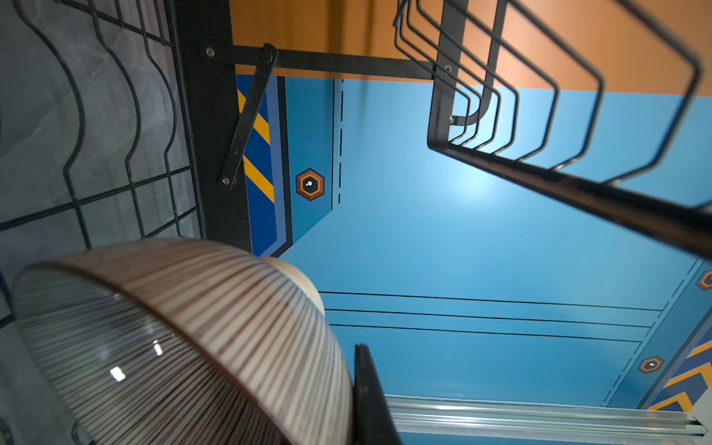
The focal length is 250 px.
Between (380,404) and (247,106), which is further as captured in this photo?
(247,106)

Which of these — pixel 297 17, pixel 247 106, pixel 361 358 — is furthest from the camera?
pixel 297 17

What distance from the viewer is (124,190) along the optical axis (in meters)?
0.167

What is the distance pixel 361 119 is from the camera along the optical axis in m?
0.342

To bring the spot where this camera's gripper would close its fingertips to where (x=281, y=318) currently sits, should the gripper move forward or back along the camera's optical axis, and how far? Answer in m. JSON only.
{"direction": "back", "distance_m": 0.032}

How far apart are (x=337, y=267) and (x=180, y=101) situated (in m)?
0.306

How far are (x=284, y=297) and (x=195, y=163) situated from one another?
212 millimetres

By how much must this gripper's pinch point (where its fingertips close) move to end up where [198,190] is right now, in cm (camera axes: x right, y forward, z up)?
(-14.1, 14.5, 7.3)

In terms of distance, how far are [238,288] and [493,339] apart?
565 mm

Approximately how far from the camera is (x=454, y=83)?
0.661 feet

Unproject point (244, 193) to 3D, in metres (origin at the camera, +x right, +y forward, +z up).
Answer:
(-0.099, 0.241, 0.020)

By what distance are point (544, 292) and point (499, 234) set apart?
15.0cm

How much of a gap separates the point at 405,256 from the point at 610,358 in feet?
1.575

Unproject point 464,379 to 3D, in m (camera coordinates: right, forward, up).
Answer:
(0.248, 0.527, -0.325)

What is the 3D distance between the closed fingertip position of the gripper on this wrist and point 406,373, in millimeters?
519

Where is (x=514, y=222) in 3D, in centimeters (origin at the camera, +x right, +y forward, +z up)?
(26.5, 39.5, -1.0)

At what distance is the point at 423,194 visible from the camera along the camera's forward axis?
38.0 cm

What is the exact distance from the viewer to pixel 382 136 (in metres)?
0.350

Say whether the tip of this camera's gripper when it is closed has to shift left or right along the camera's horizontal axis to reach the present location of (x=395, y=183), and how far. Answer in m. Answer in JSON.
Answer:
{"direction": "right", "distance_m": 0.073}

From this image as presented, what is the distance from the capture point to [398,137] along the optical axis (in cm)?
35.0

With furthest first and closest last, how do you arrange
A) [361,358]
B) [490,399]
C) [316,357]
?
[490,399] > [361,358] > [316,357]

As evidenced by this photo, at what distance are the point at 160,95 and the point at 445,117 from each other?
0.747 feet

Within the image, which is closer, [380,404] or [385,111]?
[380,404]

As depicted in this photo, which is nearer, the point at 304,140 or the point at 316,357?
the point at 316,357

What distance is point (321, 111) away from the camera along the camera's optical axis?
33.8cm

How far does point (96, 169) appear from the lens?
157 mm

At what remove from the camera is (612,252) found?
41.4 cm
